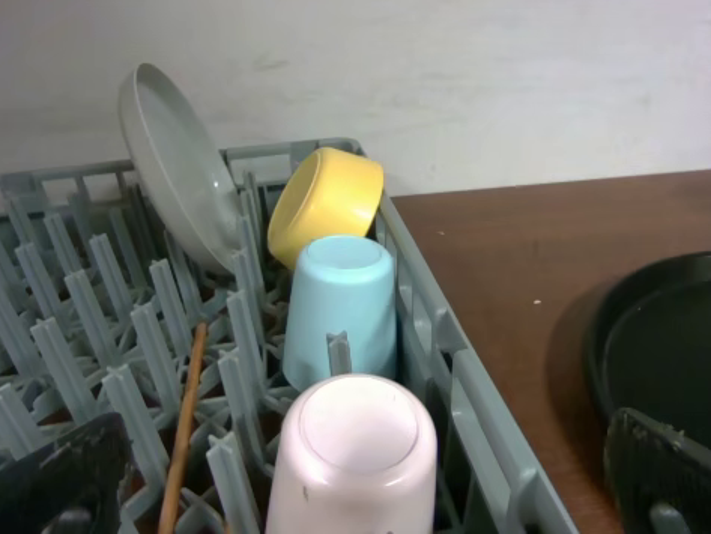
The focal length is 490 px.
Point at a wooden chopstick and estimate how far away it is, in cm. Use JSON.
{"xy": [182, 436], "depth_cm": 28.2}
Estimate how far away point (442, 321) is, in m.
0.24
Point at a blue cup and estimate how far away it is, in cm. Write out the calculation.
Position in the image: (343, 286)
Endpoints: (289, 312), (394, 312)
Size in the image = 394 - 289 = 105 px
Real size ~ 6.2 cm
Depth = focal length * real size / size in the image = 490 * 6.2 / 105 = 28.9 cm
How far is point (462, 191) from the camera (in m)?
0.63
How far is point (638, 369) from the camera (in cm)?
33.8
